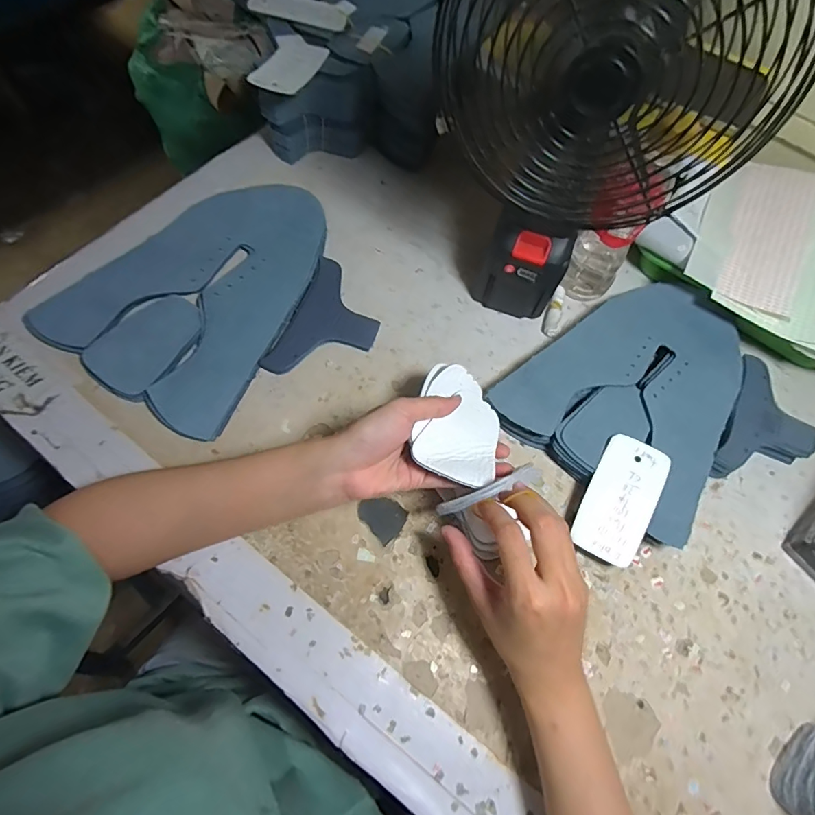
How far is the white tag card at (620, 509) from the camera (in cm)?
39.1
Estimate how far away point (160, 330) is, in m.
0.474
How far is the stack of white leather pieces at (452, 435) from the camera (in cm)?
36.3
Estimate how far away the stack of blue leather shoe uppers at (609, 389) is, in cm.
44.3
